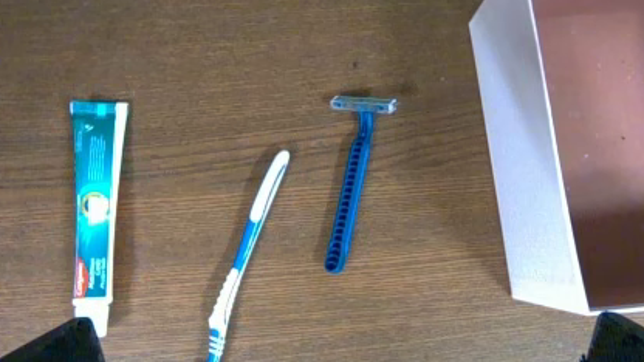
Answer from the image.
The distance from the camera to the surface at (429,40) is 13.5 inches.
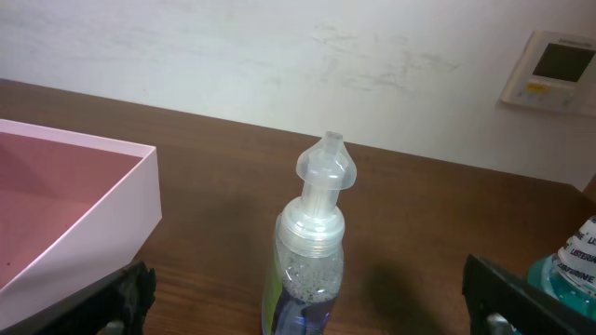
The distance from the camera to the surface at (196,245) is 12.7 inches.
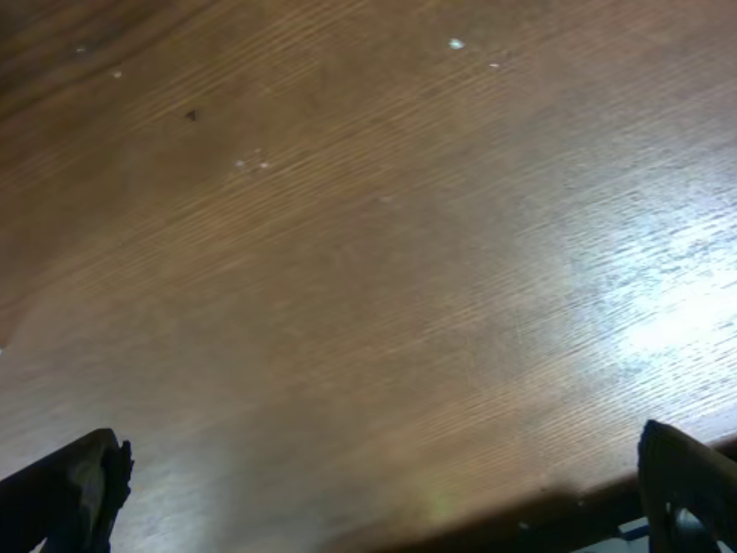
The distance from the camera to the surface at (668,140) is 8.9 inches.
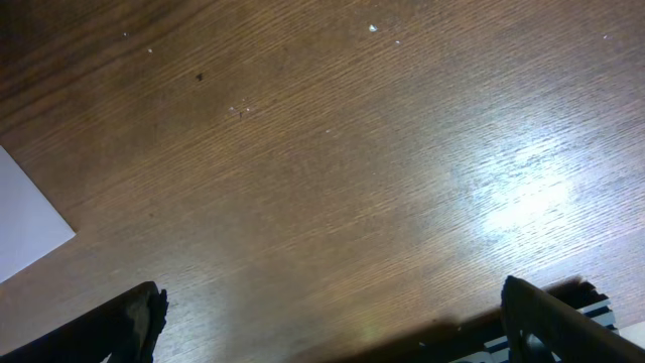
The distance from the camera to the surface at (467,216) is 10.0 inches.
